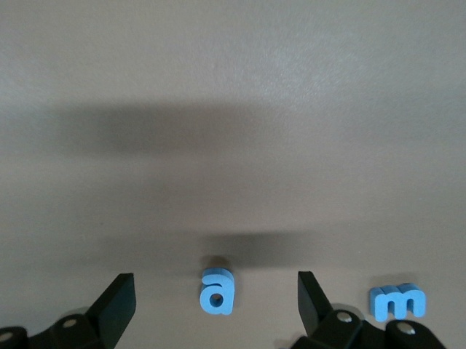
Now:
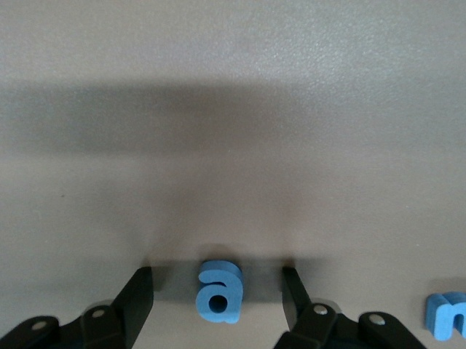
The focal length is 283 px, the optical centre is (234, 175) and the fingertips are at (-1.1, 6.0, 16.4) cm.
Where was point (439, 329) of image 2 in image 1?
[378, 313]
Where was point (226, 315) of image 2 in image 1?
[222, 309]
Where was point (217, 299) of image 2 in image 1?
[215, 296]
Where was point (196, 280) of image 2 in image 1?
[199, 282]
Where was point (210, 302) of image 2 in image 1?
[210, 299]
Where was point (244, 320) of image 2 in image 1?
[236, 312]
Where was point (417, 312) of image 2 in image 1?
[363, 301]
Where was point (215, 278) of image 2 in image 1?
[213, 281]
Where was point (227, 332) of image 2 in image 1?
[223, 321]
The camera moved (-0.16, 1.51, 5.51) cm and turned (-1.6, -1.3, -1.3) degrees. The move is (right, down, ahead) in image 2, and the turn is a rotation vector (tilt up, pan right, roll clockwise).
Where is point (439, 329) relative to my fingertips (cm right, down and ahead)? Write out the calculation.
Same point in image 1: (378, 313)
Lens distortion: small
With the camera's turn undone = (378, 313) rotated by (1.6, 1.3, 1.3) degrees = (381, 308)
Parallax in x = 381 - 439 = -58 px
Pixels from centre = 381 - 234 = 147 px
Depth = (focal length × move right - pixels from centre × move ahead) / parallax = (283 × (-0.16) - 147 × 5.51) / (-58) = (-45.28 - 809.97) / (-58) = -855.25 / (-58) = 14.7 cm
Right of the camera ≈ 10.8 cm
Down from the camera ≈ 8.1 cm
Offset = (right, down, depth) - fingertips = (10.8, 8.1, 14.7) - (-1.1, 6.0, 16.4) = (11.9, 2.1, -1.7) cm
If I closed now, would that point be between the fingertips? no
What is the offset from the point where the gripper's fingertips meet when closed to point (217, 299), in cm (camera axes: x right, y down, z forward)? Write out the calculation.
Same point in image 1: (215, 296)
Lens distortion: small
With the camera's turn undone = (215, 296) rotated by (1.6, 1.3, 1.3) degrees = (219, 286)
Parallax in y = 286 - 299 = -13 px
Pixels from centre = 286 - 175 = 111 px
Depth = (focal length × move down - pixels from centre × move ahead) / parallax = (283 × 1.51 - 111 × 5.51) / (-13) = (427.33 - 611.61) / (-13) = -184.28 / (-13) = 14.2 cm
Right of the camera = (x - centre x) × depth / focal length = (217 - 234) × 14.2 / 283 = -0.9 cm
Down from the camera = (y - centre y) × depth / focal length = (299 - 175) × 14.2 / 283 = 6.2 cm
Offset = (right, down, depth) - fingertips = (-0.9, 6.2, 14.2) - (-1.1, 6.0, 16.4) = (0.2, 0.2, -2.2) cm
If I closed now, would that point be between the fingertips? yes
